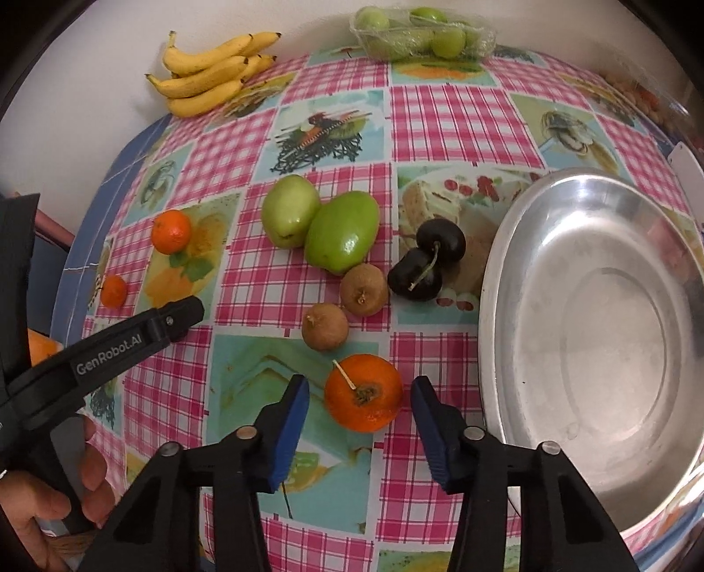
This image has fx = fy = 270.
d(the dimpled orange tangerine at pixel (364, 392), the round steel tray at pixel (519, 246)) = 4 inches.
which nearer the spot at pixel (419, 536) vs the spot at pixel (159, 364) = The spot at pixel (419, 536).
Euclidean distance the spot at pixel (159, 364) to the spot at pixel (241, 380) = 4 inches.
